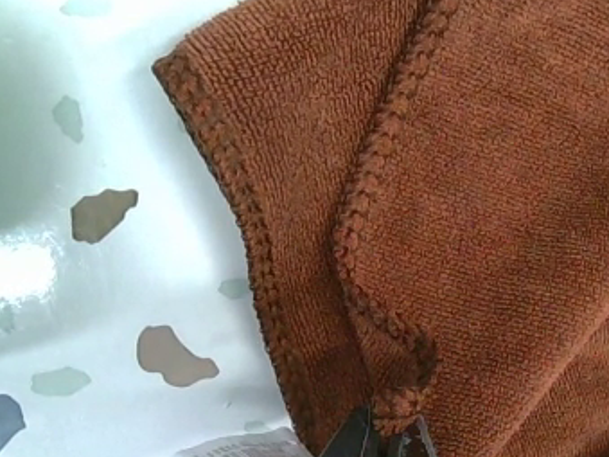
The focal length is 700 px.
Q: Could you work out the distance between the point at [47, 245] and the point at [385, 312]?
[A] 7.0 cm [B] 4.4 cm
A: [A]
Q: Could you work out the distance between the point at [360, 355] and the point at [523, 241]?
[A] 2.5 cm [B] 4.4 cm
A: [B]
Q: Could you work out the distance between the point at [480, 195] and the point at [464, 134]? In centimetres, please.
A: 1.4 cm
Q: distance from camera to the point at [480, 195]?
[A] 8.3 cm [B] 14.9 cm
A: [B]
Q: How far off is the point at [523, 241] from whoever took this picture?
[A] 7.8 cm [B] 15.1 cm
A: [B]
